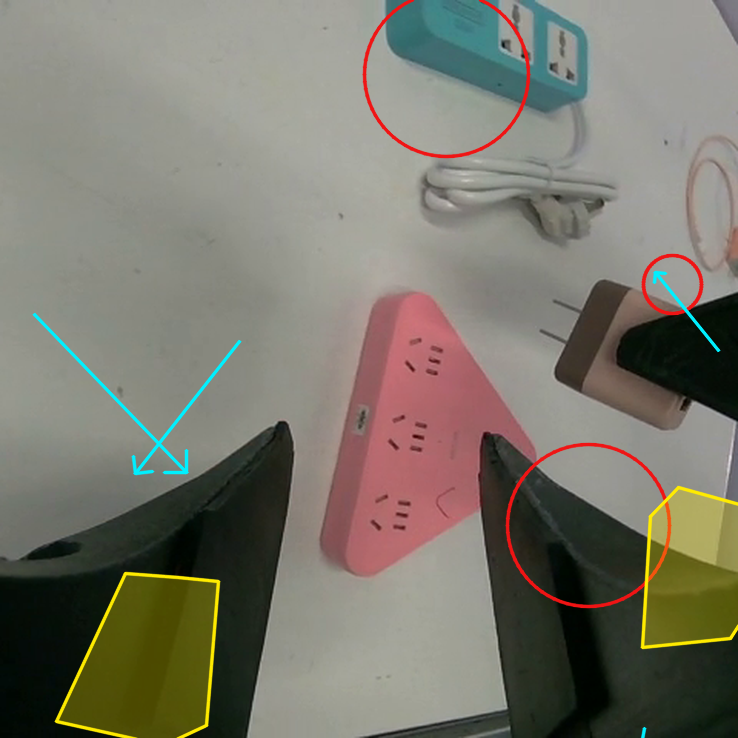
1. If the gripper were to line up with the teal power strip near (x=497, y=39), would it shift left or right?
Right.
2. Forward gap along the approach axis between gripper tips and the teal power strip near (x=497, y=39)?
295 mm.
